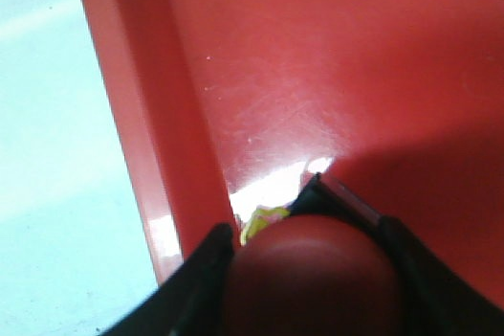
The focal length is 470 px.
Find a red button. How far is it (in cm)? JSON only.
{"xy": [311, 289], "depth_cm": 9.0}
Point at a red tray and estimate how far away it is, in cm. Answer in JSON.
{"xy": [430, 55], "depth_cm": 19.1}
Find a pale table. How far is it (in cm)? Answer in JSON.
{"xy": [48, 151], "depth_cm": 21.1}
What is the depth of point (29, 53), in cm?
21.4
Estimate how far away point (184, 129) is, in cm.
18.7
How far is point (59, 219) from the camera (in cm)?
20.9
